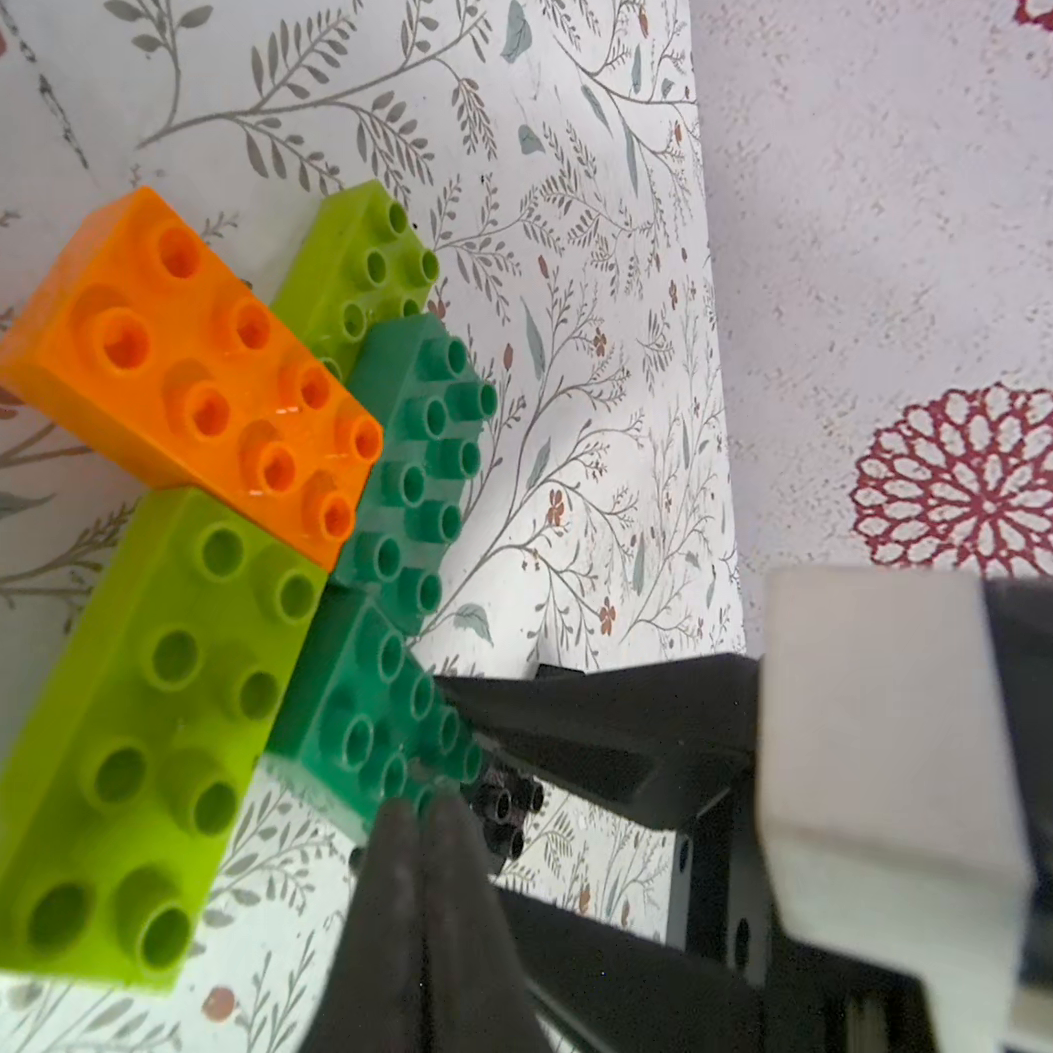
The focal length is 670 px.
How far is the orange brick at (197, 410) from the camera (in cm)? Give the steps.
True size ≈ 3.4 cm
Opposite edges: (147, 483), (268, 309)
Size in the image = √((268 − 147)² + (483 − 309)²) = 212 px
Depth = focal length × true size / size in the image = 670 × 3.4 / 212 = 10.7 cm
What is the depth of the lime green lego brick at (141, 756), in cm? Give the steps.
True size ≈ 3.4 cm
Opposite edges: (38, 703), (237, 806)
Size in the image = √((237 − 38)² + (806 − 703)²) = 224 px
Depth = focal length × true size / size in the image = 670 × 3.4 / 224 = 10.2 cm
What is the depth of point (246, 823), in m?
0.15
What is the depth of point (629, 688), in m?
0.15
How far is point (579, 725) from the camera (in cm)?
15.0
